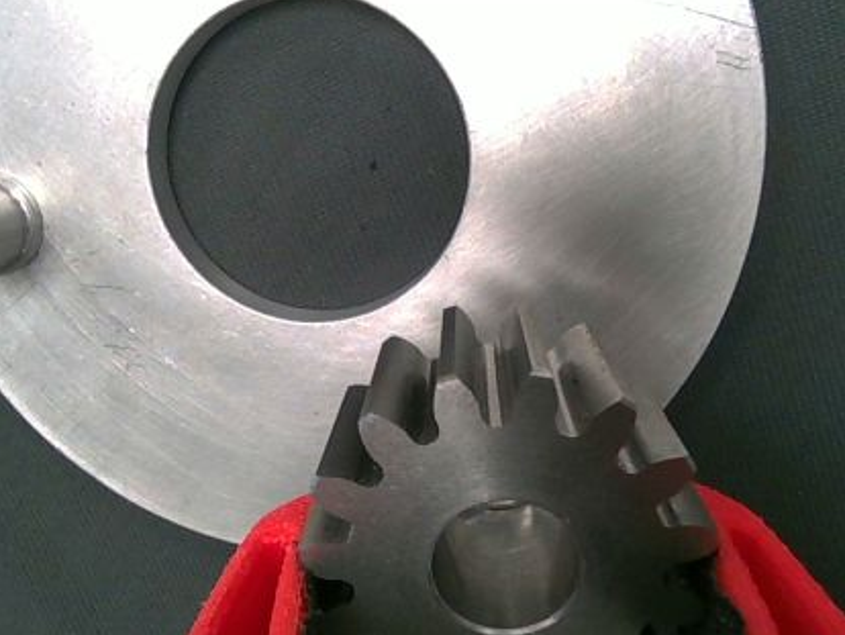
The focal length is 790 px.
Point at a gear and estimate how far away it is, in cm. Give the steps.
Location: (509, 540)
Edge pixels: (320, 464), (673, 566)
Size in the image = sqrt((673 - 320)^2 + (566 - 464)^2) = 367 px
True size ≈ 3.6 cm
Depth = focal length * true size / size in the image = 790 * 3.6 / 367 = 7.7 cm
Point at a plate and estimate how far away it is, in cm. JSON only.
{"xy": [76, 68], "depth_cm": 11.9}
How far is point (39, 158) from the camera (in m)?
0.123
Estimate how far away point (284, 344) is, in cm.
12.8
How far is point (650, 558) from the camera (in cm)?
7.7
